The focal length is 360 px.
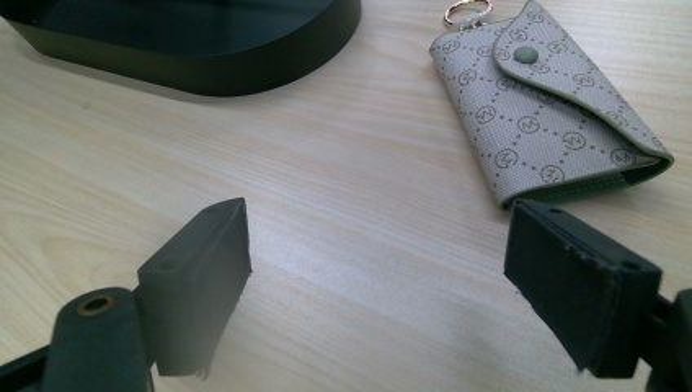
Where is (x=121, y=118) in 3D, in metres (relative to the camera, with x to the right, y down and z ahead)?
(-0.138, -0.048, 0.217)

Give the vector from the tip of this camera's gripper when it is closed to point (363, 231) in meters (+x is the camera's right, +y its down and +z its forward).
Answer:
(-0.001, 0.009, 0.043)

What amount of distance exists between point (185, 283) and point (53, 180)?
192 mm

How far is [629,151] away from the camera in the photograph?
0.439 feet

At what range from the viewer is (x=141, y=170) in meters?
0.19

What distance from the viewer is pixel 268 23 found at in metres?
0.24

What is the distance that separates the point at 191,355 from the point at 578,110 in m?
0.16

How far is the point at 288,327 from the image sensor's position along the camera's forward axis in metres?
0.14

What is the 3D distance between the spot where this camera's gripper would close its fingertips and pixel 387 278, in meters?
0.04

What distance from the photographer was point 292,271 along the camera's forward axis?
15.0 cm

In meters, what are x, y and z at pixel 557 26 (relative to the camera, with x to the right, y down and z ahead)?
(0.103, -0.082, 0.172)

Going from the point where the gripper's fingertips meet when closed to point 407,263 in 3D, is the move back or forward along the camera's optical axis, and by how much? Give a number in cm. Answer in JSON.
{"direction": "forward", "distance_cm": 3.3}

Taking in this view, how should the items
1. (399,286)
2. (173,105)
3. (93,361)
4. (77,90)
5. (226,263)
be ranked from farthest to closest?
(77,90) → (173,105) → (399,286) → (226,263) → (93,361)

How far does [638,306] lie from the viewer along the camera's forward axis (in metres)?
0.06

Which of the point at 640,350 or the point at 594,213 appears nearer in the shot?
the point at 640,350

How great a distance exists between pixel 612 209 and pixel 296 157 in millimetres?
142

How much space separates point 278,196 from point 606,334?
0.14 m

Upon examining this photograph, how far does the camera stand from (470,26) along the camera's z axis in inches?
8.10

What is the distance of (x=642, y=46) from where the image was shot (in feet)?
0.62

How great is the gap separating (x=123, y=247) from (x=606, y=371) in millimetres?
185

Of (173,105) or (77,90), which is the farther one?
(77,90)

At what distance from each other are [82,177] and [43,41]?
0.13 meters

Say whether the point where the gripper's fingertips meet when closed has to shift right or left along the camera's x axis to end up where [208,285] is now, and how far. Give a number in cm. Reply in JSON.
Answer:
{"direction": "left", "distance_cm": 3.7}

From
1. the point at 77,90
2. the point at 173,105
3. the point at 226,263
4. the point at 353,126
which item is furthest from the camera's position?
the point at 77,90

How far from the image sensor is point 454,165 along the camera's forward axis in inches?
6.55

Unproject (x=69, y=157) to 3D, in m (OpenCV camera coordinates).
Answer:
(-0.161, -0.022, 0.205)

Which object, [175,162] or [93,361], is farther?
[175,162]
